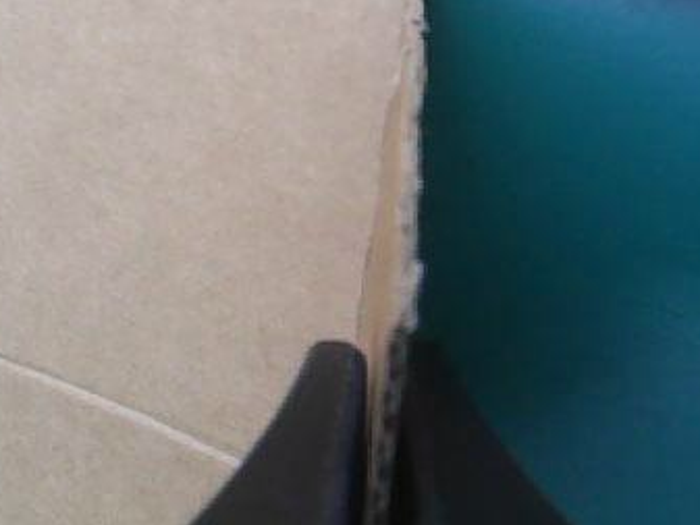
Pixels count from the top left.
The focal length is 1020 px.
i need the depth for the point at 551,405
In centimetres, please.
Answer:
17
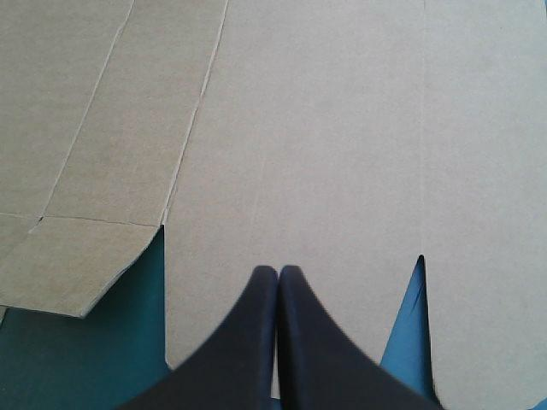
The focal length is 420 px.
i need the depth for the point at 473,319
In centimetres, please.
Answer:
27
